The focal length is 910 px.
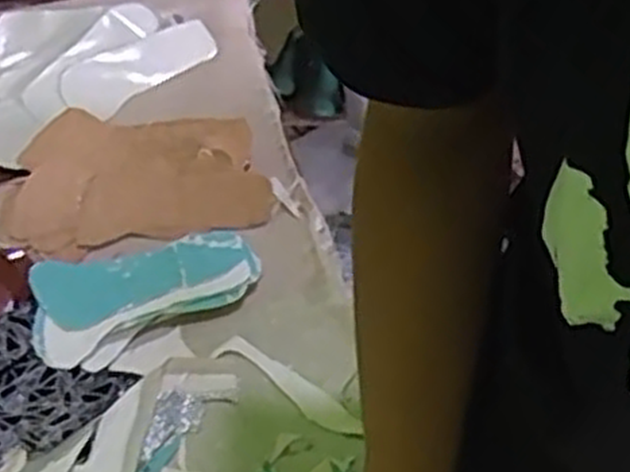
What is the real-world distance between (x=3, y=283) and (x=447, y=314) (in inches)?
16.85

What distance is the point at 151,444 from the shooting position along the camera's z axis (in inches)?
26.95

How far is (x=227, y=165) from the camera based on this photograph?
0.850 m

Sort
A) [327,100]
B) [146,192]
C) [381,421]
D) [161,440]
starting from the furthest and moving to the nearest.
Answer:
[327,100] > [146,192] > [161,440] > [381,421]

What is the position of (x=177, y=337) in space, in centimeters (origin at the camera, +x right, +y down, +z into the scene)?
(-10.8, 8.1, 74.6)

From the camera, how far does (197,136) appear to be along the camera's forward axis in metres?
0.858

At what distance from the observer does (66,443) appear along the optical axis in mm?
683

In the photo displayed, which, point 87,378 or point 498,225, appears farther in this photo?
point 87,378

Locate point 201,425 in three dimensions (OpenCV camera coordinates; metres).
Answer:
(-0.083, 0.142, 0.694)

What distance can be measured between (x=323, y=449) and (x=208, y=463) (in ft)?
0.271

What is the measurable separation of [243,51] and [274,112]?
111mm

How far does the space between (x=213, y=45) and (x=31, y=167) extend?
253 millimetres

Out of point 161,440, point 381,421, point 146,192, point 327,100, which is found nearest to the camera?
point 381,421

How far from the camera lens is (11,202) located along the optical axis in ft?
2.706

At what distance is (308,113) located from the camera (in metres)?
1.612

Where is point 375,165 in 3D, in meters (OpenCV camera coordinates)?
(0.032, -0.037, 0.474)

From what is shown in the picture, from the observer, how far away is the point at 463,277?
0.484 meters

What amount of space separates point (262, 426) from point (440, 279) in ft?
0.858

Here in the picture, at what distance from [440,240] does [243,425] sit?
27.9 centimetres

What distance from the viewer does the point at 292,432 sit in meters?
0.684

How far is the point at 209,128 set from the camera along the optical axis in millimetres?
861

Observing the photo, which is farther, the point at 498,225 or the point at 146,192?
the point at 146,192

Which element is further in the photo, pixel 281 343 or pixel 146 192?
pixel 146 192
